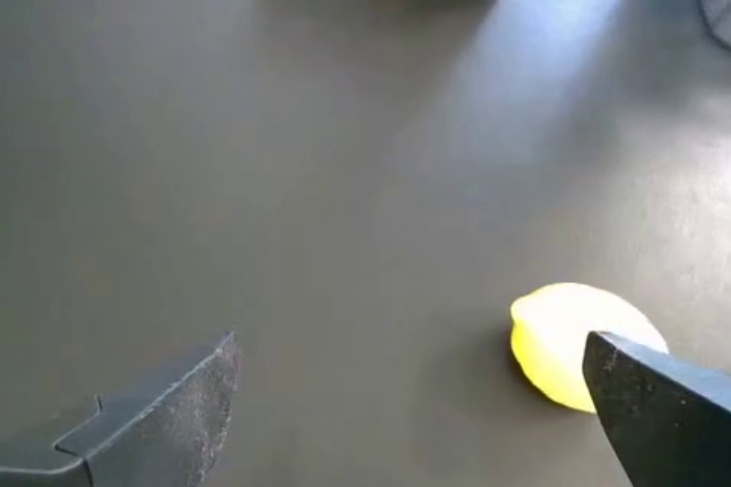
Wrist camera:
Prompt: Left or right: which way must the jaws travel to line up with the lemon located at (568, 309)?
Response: Right.

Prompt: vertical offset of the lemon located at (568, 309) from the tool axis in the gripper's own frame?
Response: Down: 3.1 cm.

